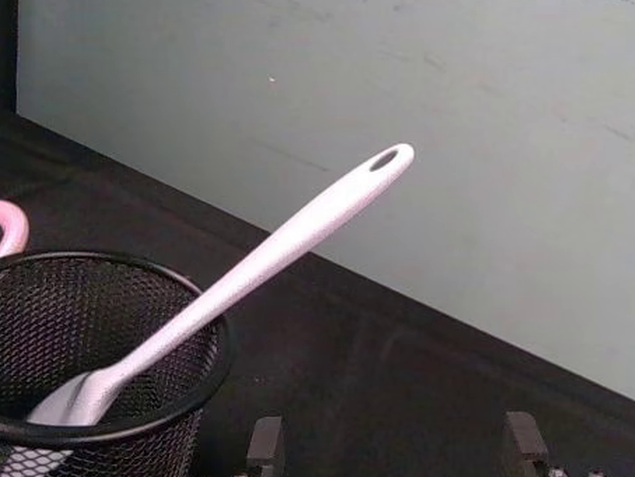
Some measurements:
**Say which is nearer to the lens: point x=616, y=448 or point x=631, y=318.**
Point x=616, y=448

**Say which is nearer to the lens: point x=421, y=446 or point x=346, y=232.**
Point x=421, y=446

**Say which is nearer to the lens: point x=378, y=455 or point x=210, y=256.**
Point x=378, y=455

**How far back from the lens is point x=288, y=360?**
13.7 in

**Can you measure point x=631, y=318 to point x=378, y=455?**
20.8 in

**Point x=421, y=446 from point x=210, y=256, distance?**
7.8 in

